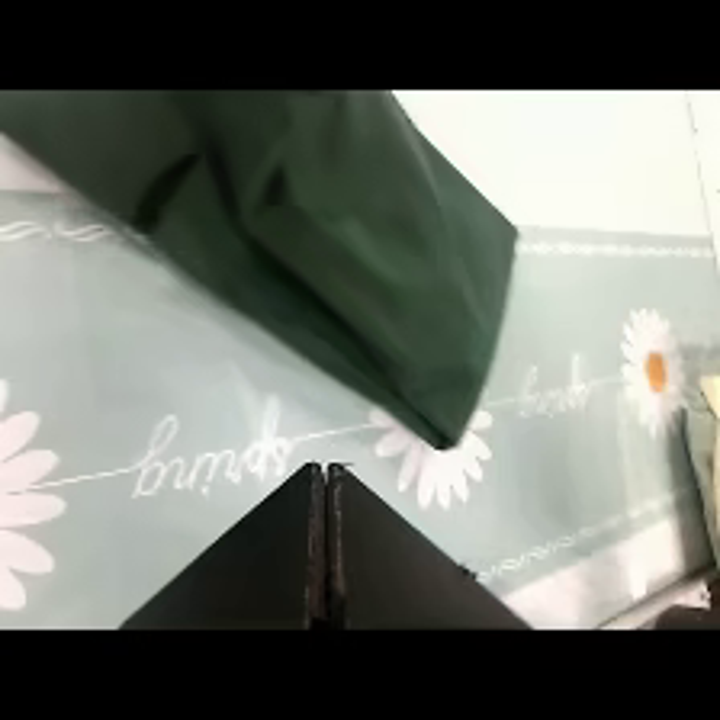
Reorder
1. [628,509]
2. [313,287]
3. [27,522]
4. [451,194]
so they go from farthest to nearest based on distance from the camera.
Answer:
[628,509] → [451,194] → [313,287] → [27,522]

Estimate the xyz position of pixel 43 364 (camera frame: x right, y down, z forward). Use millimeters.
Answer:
(-130, -3, 344)

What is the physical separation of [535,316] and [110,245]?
343 millimetres

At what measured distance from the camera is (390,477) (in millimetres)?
474

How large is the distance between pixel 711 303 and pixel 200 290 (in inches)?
24.08

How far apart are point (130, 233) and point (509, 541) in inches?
13.09

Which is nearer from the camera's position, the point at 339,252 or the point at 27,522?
the point at 27,522

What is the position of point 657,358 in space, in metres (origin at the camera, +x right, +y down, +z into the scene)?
(0.297, -0.013, 0.712)

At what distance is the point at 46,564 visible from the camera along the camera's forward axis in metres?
0.333

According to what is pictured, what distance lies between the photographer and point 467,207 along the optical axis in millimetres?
517

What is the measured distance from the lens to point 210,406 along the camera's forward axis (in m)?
0.397

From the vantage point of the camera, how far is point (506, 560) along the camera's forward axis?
0.535 m

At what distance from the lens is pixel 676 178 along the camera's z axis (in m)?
0.786

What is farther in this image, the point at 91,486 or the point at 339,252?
the point at 339,252

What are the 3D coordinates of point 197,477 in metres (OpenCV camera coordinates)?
(-0.069, 0.053, 0.387)

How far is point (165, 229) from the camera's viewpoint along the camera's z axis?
0.386 m

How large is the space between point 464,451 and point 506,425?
5.0 cm

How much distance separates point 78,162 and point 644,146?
22.99 inches

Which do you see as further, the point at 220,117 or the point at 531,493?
the point at 531,493

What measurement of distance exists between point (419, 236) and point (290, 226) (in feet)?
0.320

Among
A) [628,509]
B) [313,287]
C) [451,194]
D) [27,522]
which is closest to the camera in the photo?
[27,522]

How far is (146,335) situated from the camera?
379 mm

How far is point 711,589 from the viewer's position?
712 mm
